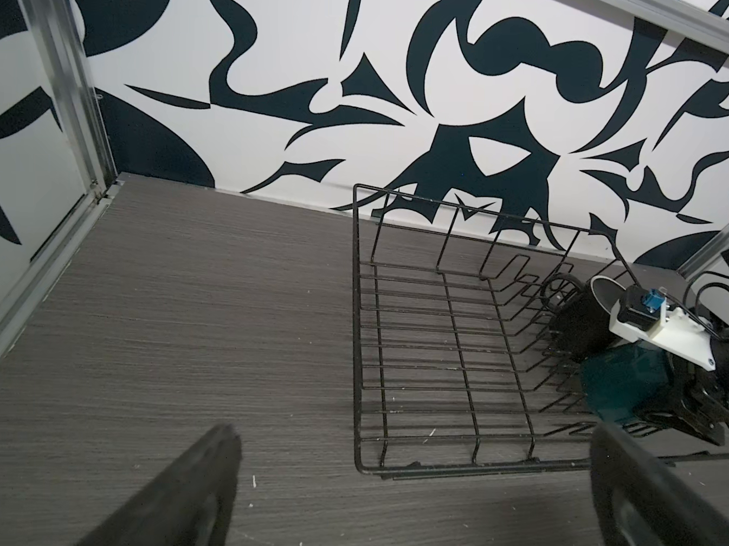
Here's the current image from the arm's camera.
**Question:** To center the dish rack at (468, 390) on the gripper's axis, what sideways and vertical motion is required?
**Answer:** 78 mm to the right and 279 mm down

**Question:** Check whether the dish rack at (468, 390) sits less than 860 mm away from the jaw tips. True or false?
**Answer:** True

